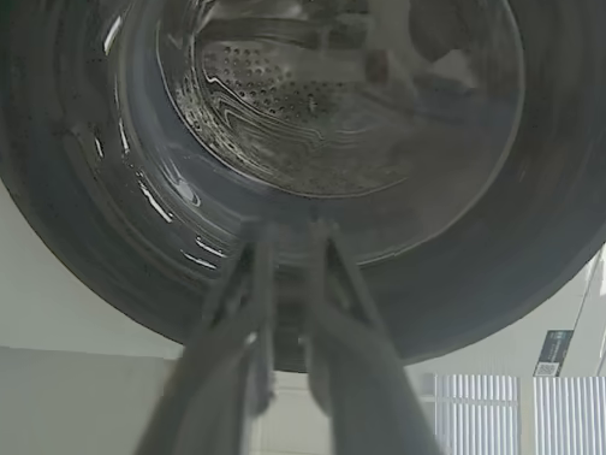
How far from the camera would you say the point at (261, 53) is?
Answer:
About 48.0 centimeters.
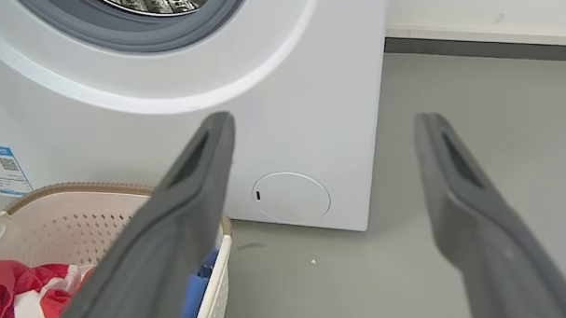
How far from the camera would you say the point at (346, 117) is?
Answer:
About 55.7 centimeters.
